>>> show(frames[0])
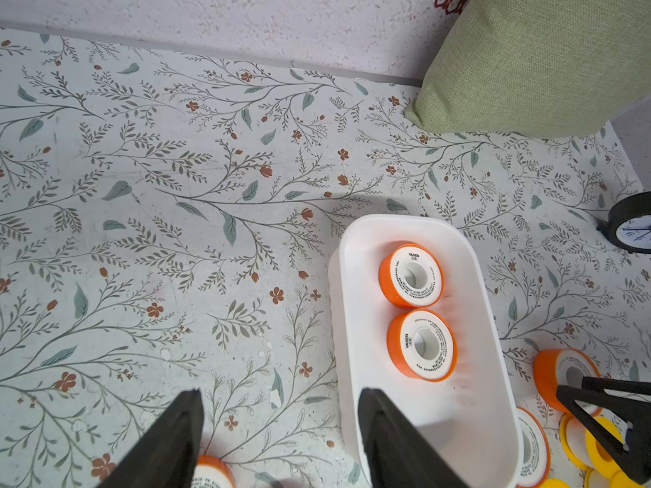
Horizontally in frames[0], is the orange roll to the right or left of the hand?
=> right
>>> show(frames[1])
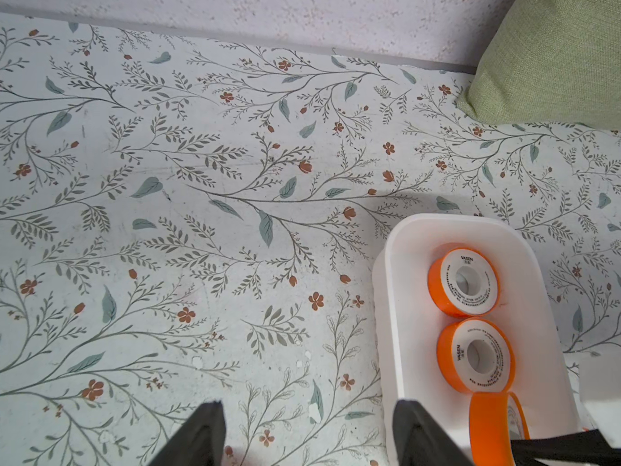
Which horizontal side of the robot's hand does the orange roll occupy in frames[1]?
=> right
